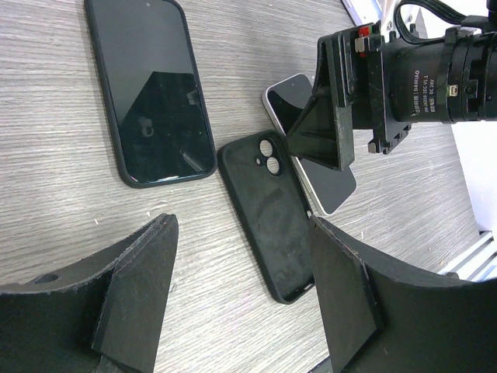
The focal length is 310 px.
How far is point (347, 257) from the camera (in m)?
0.096
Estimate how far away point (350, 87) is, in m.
0.217
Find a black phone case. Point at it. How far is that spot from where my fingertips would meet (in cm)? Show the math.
Where the fingertips would meet: at (242, 225), depth ≈ 14.9 cm
Black phone case: at (269, 202), depth ≈ 28.0 cm
Forward = object depth − fingertip depth = 28.0 − 14.9 = 13.1 cm
Right of the fingertips ≈ 2.2 cm
Down from the fingertips ≈ -0.5 cm
Straight-line distance = √(forward² + right² + down²) = √(13.1² + 2.2² + (-0.5)²) = 13.3 cm
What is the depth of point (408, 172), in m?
0.446
